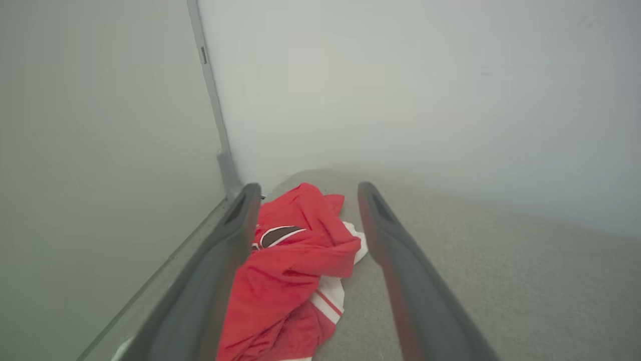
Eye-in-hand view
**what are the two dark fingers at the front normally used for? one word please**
gripping

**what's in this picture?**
a crumpled red and white piece of fabric lies on a grey surface by pale walls, with two blurry dark gripper fingers in front of it.

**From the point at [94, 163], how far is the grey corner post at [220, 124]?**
approximately 33.2cm

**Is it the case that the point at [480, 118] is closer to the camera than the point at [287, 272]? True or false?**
false

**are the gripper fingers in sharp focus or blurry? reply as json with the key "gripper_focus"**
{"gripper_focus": "blurry"}

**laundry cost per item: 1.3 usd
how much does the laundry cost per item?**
it costs 1.3 usd per item.

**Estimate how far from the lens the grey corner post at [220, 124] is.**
approximately 71.5cm

